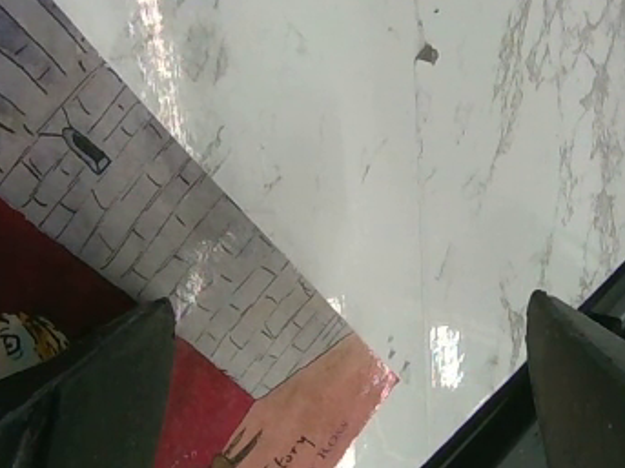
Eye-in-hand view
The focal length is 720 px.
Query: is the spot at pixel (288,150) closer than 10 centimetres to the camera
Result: Nope.
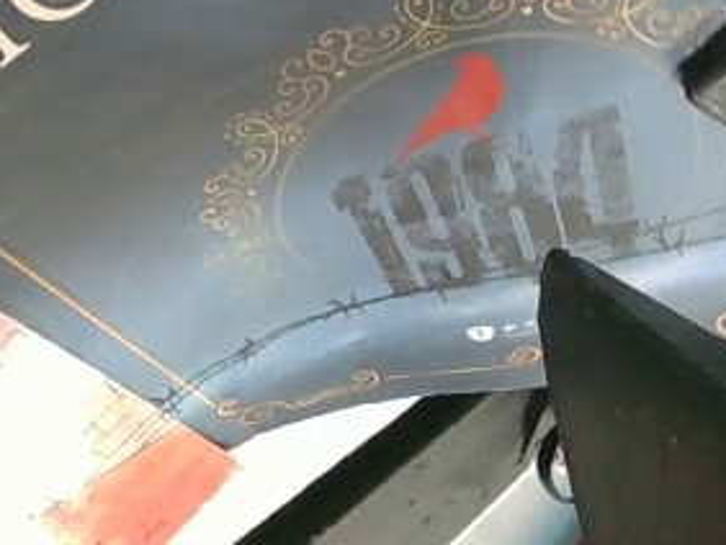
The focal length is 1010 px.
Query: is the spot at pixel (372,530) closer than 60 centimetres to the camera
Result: Yep.
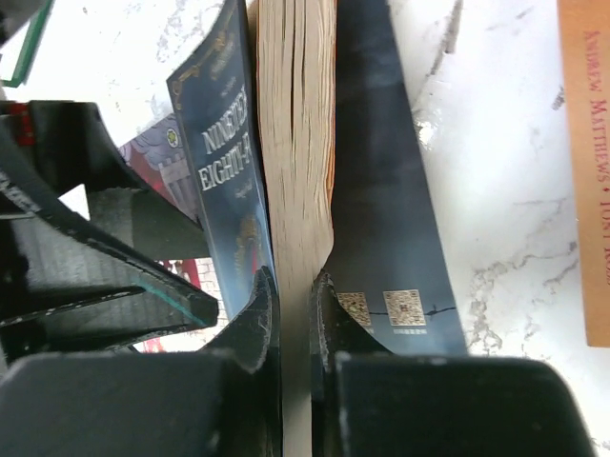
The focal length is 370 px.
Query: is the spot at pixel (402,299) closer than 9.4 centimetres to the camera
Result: Nope.
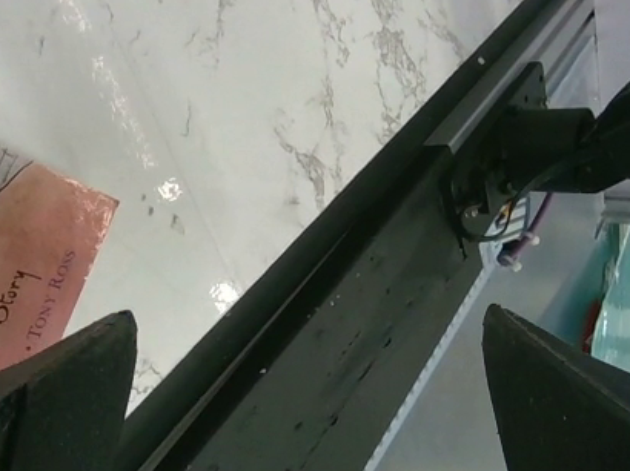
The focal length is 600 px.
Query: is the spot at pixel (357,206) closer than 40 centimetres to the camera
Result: Yep.
